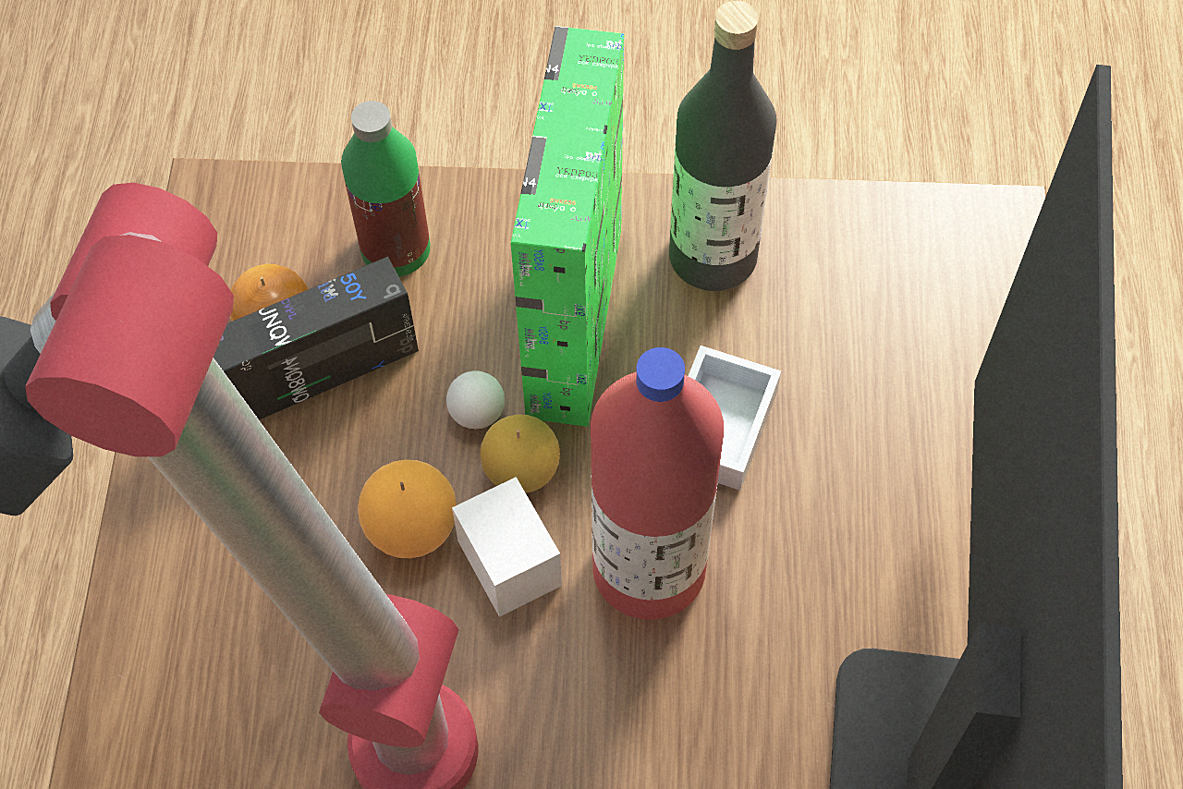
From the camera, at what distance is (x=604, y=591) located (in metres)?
1.32

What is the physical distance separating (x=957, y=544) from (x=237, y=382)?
57.5cm

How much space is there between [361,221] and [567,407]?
229 mm

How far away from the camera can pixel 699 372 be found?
1397mm

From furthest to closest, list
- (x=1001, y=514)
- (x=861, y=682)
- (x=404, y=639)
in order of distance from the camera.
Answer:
(x=861, y=682), (x=1001, y=514), (x=404, y=639)

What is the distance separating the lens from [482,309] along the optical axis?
1.46 m

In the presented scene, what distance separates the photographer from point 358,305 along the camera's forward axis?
1353mm

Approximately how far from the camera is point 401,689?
1.08m

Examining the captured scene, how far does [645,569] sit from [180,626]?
0.37 meters

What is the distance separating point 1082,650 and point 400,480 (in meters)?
0.59

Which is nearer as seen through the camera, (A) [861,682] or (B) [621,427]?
(B) [621,427]

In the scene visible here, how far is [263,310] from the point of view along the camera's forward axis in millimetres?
1352

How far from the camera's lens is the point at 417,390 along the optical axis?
1421 millimetres

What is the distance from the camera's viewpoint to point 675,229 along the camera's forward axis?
142.6 centimetres

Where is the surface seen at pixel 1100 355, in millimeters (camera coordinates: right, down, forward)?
(264, -20, 900)

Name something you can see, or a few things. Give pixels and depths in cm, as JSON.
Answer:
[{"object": "block", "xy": [507, 546], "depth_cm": 128.5}, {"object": "box", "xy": [318, 338], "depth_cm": 135.1}]

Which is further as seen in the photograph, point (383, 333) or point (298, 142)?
point (298, 142)

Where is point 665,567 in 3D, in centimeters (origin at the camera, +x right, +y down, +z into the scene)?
(5.3, 12.4, 123.7)
